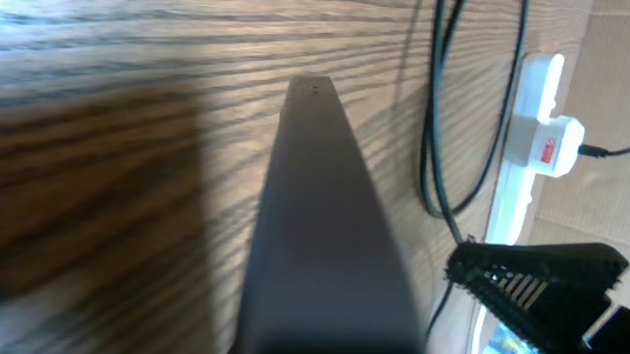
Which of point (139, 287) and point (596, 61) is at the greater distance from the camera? point (596, 61)
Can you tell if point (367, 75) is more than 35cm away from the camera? no
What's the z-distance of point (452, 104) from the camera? 24.2cm
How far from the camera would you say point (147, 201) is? 9.6cm
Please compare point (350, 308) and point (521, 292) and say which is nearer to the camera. point (350, 308)
